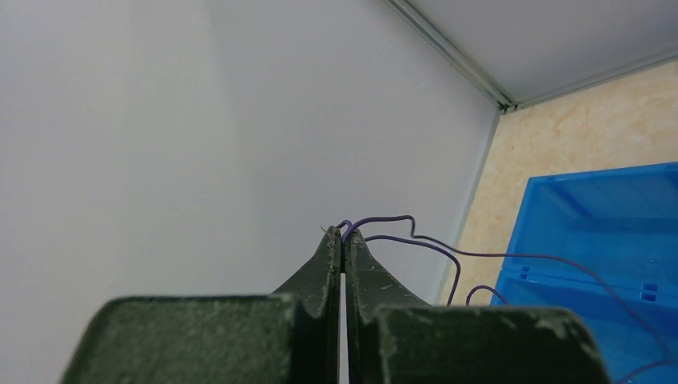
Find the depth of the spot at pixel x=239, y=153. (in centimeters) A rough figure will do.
about 58 centimeters
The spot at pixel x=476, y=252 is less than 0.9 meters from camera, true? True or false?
true
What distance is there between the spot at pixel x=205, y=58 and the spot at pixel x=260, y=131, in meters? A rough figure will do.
about 0.15 meters
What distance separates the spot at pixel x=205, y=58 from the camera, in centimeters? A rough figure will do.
about 57 centimeters
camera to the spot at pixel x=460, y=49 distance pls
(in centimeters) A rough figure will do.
about 80 centimeters
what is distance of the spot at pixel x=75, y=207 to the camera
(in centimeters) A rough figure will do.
about 47 centimeters
